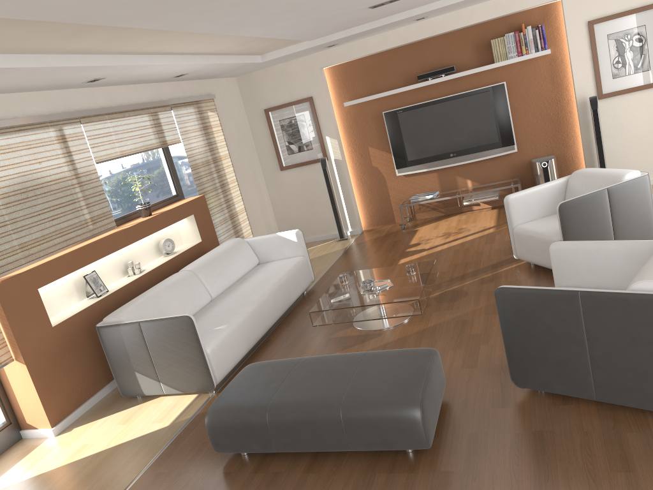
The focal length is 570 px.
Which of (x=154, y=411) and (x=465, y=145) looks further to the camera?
(x=465, y=145)

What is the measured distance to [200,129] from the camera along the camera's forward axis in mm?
6825

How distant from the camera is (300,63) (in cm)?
756

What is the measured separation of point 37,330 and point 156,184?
2.50 metres

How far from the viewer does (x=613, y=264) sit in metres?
3.29

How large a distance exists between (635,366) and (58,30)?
11.6ft

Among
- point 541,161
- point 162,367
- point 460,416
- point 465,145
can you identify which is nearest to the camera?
point 460,416

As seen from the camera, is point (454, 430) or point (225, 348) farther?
point (225, 348)

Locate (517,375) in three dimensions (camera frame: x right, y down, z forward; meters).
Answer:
(1.07, 0.73, 3.16)

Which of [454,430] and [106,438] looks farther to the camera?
[106,438]

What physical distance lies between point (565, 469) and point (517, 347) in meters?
0.71

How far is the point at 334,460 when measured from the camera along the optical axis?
304 centimetres

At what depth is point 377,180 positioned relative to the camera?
7972 millimetres

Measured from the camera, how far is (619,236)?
4557 mm

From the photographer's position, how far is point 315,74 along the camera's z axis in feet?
24.7

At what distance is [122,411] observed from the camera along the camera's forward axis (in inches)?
169

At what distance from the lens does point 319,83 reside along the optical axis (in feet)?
24.8

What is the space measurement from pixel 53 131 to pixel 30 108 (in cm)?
25

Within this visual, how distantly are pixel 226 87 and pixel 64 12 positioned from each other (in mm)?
5099

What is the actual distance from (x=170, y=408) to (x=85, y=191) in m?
2.09

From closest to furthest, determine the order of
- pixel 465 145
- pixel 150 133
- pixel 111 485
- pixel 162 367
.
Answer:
pixel 111 485
pixel 162 367
pixel 150 133
pixel 465 145

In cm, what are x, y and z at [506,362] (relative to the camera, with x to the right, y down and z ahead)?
(114, 74, 358)

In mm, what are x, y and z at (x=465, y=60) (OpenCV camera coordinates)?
(1752, -2332, 7143)
